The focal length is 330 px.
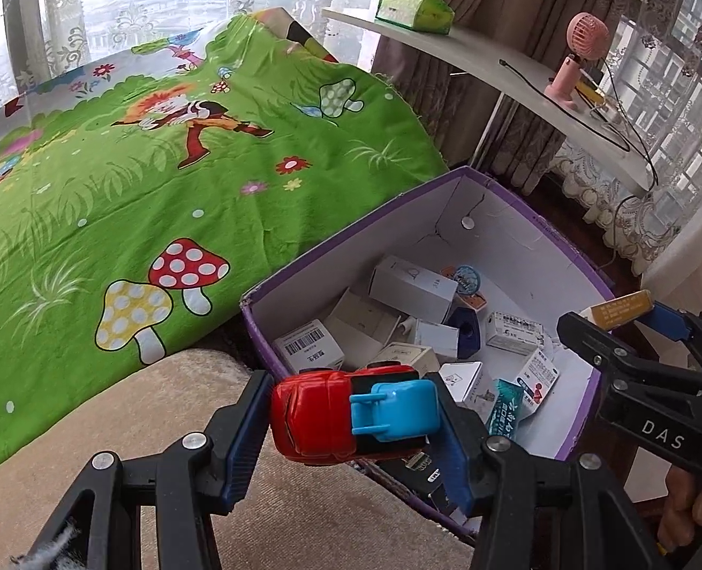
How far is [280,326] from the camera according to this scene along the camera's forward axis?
10.41 inches

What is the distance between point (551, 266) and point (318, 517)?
358 millimetres

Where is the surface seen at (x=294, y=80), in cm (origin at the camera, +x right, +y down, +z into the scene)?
(-7.6, -28.3, 38.8)

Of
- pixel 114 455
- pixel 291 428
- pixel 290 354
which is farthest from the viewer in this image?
pixel 290 354

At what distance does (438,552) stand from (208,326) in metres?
0.19

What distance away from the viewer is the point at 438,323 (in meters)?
0.31

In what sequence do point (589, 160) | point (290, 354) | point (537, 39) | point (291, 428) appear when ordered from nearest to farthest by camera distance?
point (291, 428)
point (290, 354)
point (537, 39)
point (589, 160)

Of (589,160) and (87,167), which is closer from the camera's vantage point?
(87,167)

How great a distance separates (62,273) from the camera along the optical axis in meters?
0.20

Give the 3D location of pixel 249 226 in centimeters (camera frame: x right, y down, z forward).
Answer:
(-8.1, -4.8, 25.5)

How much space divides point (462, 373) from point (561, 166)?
5.320ft

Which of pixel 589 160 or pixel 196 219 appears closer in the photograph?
pixel 196 219

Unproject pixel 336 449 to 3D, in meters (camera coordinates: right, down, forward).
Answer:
(-0.004, 0.048, 0.088)

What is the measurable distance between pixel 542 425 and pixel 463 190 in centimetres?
27.7

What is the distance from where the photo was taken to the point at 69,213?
9.19 inches

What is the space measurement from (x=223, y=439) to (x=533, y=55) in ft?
5.01

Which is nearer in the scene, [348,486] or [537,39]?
[348,486]

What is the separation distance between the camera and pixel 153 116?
1.149 ft

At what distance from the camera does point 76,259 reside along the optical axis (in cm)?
20.8

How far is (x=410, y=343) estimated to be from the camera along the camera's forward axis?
0.30 m

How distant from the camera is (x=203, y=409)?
0.14m

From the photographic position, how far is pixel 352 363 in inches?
11.42

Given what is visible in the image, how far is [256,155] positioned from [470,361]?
1.035 ft
